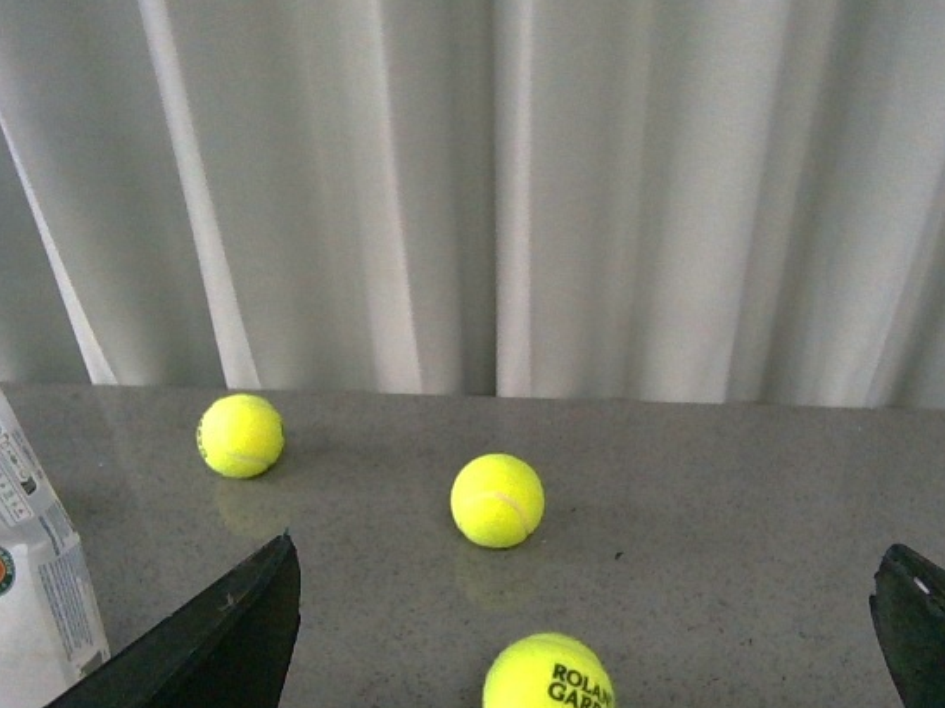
How far in front of the end effector tip, along its axis, is the can? 14.0 cm
Relative to the gripper, how far over to the left or right is the can? Left: 23.0 cm
For the gripper to line up with the can, what vertical move in the tool frame is needed? Down: 18.0 cm
